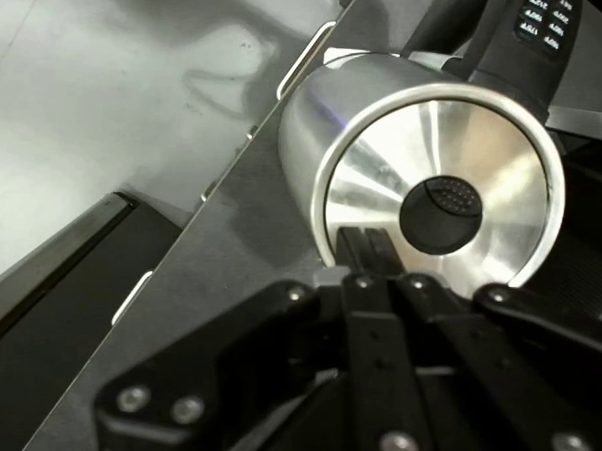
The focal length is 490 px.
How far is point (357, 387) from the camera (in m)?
0.08
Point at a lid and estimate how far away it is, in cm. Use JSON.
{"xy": [447, 177], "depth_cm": 21.7}
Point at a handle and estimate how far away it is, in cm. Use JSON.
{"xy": [512, 12], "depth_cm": 21.9}
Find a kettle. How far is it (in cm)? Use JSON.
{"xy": [420, 158], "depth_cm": 21.6}
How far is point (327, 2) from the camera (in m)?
1.23
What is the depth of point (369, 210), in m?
0.22
